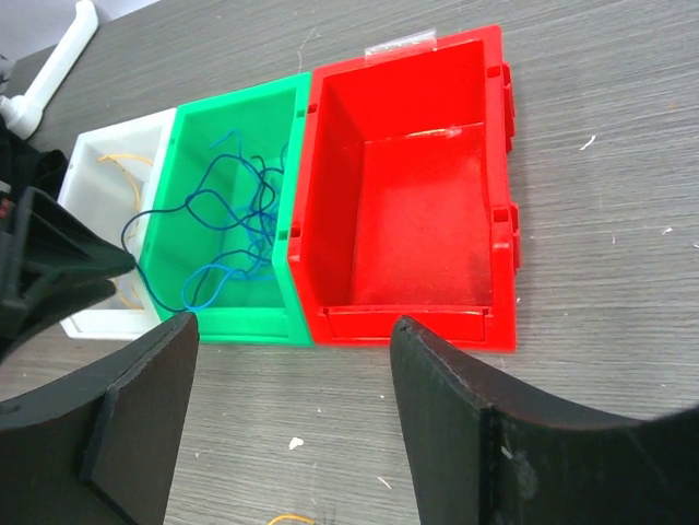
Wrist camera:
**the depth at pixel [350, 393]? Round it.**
about 32 centimeters

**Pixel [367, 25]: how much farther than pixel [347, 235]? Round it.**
about 9 centimeters

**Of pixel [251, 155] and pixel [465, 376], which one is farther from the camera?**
pixel [251, 155]

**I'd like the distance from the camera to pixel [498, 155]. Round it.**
about 25 centimeters

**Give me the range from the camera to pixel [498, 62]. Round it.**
about 27 centimeters

